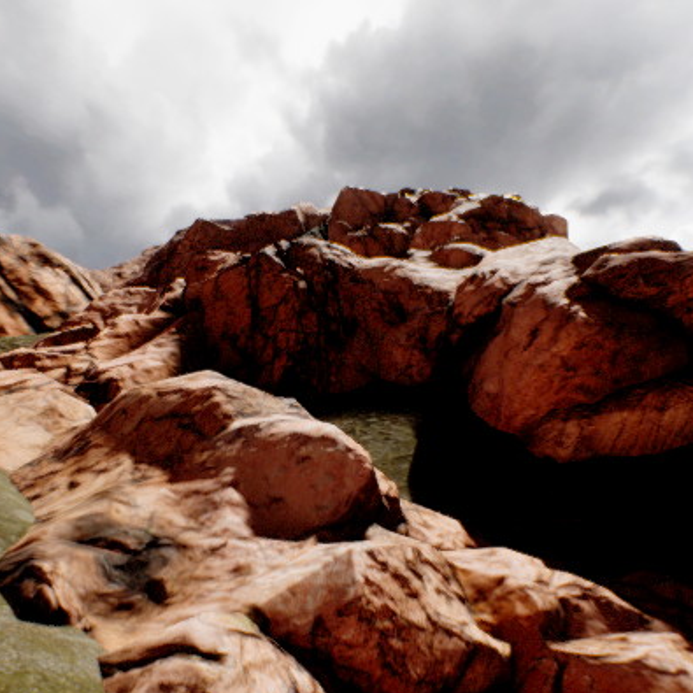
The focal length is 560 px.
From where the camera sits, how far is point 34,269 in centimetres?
5510

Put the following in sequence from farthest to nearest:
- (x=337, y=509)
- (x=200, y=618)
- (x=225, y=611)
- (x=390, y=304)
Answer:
1. (x=390, y=304)
2. (x=337, y=509)
3. (x=225, y=611)
4. (x=200, y=618)

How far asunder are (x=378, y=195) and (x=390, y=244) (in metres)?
12.3

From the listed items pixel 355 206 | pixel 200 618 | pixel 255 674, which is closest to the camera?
pixel 255 674

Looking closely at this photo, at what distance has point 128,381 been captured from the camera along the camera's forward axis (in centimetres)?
2997

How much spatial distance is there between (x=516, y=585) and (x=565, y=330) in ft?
44.1

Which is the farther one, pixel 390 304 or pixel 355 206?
pixel 355 206

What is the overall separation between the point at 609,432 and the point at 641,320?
5.25 m

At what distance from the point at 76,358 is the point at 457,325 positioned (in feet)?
77.9

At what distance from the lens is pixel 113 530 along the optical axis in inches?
516

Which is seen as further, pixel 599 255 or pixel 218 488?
pixel 599 255

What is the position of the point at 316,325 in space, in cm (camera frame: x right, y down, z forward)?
(-209, -128, 3768)

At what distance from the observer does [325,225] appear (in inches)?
3088

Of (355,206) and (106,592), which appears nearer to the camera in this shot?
(106,592)

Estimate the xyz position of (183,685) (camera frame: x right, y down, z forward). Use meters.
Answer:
(-2.78, 5.77, 8.91)

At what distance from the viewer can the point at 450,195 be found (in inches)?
2958

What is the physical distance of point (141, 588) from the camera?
12.0 meters

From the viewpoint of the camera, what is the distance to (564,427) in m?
24.8

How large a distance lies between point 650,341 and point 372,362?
54.6 ft

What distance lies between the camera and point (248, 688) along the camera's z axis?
921 cm

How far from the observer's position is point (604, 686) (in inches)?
530

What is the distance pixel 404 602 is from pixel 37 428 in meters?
17.3

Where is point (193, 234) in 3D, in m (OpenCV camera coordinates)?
(-19.81, -14.23, 72.31)
